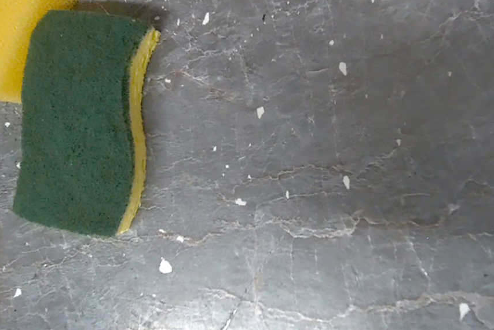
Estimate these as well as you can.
If the green sponge were pushed sideways toward the image's middle, would it go left or right?
Options: right | left

right

Suppose the lens faces north horizontally: is the green sponge more to the east or west of the image centre?
Options: west | east

west

